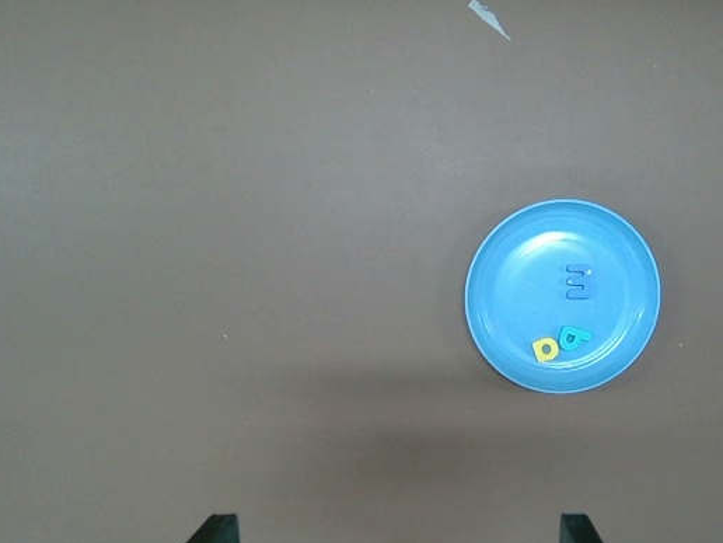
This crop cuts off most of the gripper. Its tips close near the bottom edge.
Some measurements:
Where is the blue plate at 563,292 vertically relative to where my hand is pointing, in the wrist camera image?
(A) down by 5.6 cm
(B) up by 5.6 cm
(B) up by 5.6 cm
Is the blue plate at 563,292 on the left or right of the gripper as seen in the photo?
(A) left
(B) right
(B) right
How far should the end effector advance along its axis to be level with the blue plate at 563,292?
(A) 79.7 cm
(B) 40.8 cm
(B) 40.8 cm
